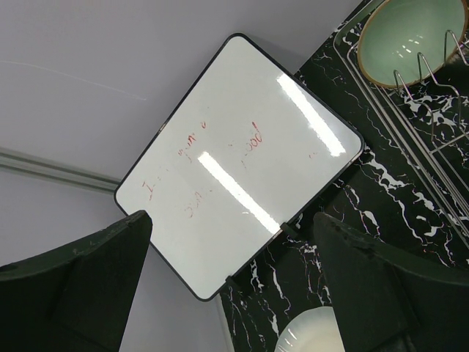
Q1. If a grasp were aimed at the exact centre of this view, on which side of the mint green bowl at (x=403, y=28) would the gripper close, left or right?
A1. left

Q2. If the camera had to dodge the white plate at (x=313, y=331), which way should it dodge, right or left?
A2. left

